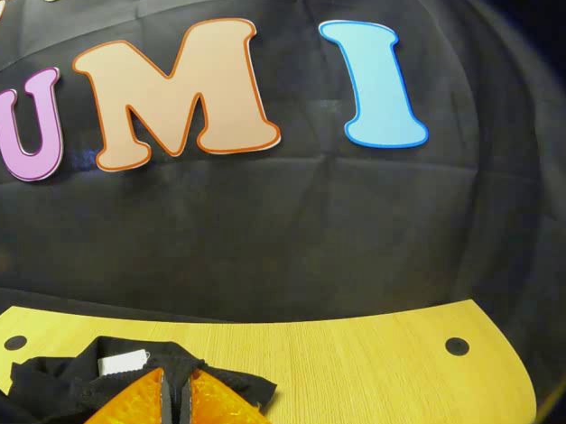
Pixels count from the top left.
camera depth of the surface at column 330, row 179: 51.5 cm
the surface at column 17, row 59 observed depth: 41.2 cm
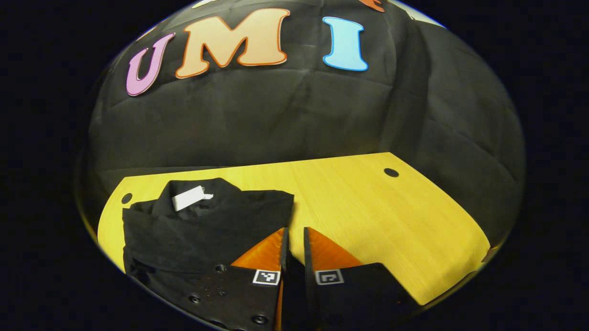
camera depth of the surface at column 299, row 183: 32.7 cm
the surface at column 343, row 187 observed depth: 33.1 cm
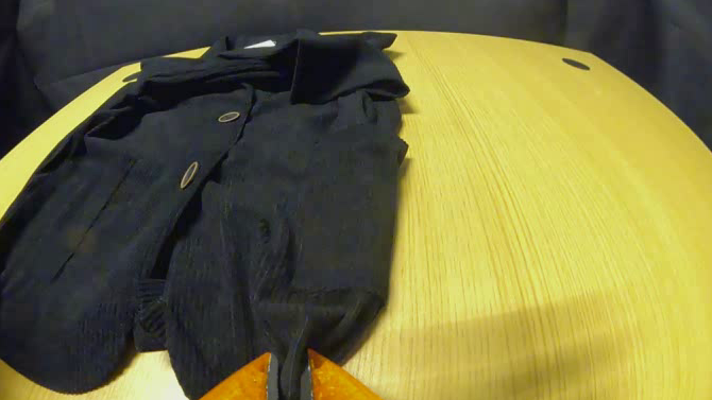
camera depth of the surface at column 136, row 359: 13.1 cm
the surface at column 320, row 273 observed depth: 16.2 cm
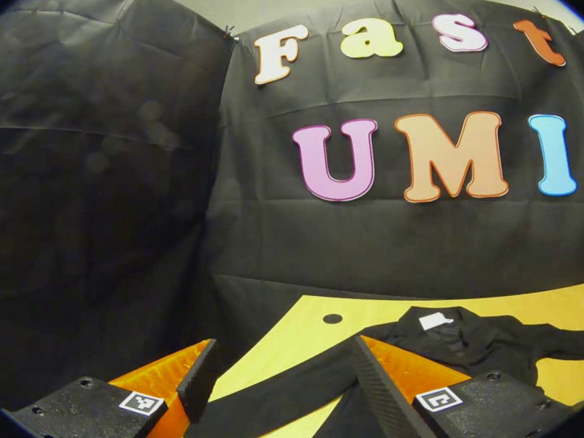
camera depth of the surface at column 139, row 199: 62.6 cm
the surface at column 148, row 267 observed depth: 64.4 cm
